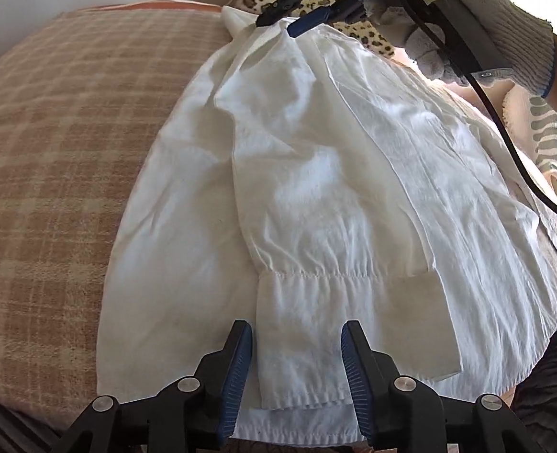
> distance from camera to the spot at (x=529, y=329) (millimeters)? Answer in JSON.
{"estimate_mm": 194}
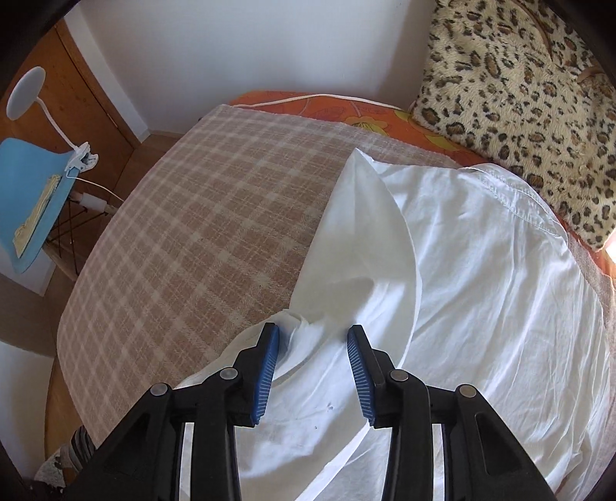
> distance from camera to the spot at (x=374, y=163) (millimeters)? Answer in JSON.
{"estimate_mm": 239}
